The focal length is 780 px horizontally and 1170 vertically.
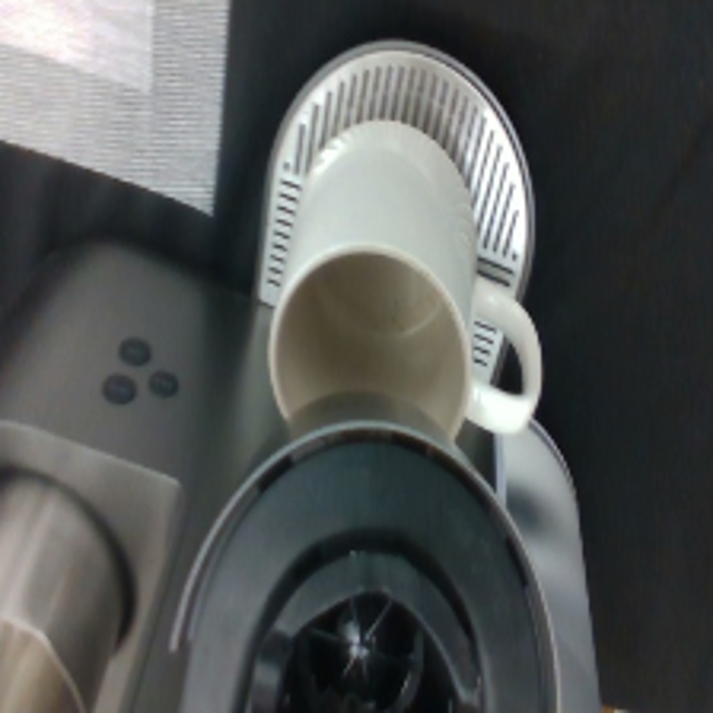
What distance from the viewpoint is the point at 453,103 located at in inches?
15.82

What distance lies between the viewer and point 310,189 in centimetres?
40.8

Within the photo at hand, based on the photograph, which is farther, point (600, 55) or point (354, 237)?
point (600, 55)

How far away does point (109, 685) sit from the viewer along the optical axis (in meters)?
0.431

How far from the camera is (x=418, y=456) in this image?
212 mm

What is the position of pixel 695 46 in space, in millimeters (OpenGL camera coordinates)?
(165, 105, -400)

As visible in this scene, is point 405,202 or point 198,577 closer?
point 198,577

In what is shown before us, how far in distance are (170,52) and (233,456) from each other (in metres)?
0.158

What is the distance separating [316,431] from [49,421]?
212 mm

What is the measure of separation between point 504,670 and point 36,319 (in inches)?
12.14

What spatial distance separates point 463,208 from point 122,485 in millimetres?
192

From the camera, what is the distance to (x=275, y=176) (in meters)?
0.431

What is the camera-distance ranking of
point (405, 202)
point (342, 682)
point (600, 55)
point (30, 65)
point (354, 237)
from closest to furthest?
point (342, 682), point (354, 237), point (405, 202), point (600, 55), point (30, 65)

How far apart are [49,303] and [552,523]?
29.4cm

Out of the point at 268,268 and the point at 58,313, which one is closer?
the point at 58,313

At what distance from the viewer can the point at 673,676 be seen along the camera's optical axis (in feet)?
1.862

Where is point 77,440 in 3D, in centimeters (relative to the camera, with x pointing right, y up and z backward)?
(-13.7, -2.6, -37.3)

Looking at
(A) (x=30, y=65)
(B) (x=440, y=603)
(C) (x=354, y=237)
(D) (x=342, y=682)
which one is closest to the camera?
(B) (x=440, y=603)

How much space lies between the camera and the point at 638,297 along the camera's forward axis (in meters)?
0.456

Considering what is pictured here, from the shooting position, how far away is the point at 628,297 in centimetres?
45.7

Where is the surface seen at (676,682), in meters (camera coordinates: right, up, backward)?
(0.222, -0.157, -0.570)

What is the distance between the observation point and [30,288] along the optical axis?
44.9 cm

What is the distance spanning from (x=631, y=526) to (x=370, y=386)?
8.11 inches
